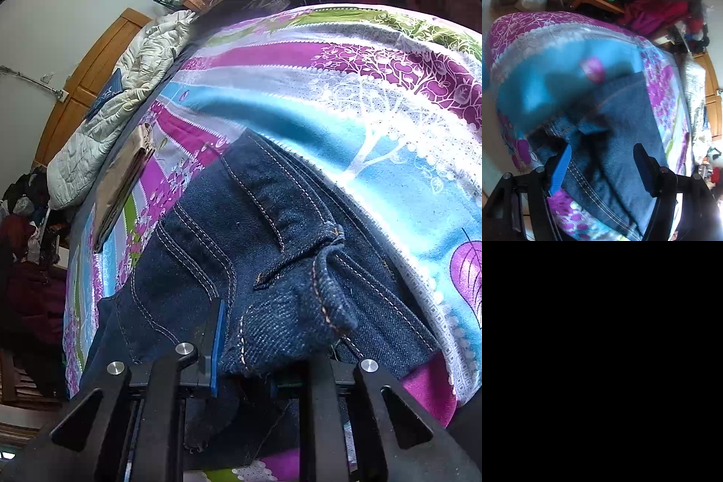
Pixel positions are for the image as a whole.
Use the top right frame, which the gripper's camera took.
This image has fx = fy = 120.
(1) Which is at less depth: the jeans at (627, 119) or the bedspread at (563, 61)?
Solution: the bedspread
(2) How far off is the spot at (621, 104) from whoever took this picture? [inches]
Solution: Roughly 5.9 in.
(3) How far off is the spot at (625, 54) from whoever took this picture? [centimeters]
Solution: About 18.9 cm from the camera.
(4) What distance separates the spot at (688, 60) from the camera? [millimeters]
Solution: 985 mm from the camera.
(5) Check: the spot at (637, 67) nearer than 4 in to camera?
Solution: No.
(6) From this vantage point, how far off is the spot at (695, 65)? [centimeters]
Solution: 96.8 cm, roughly.
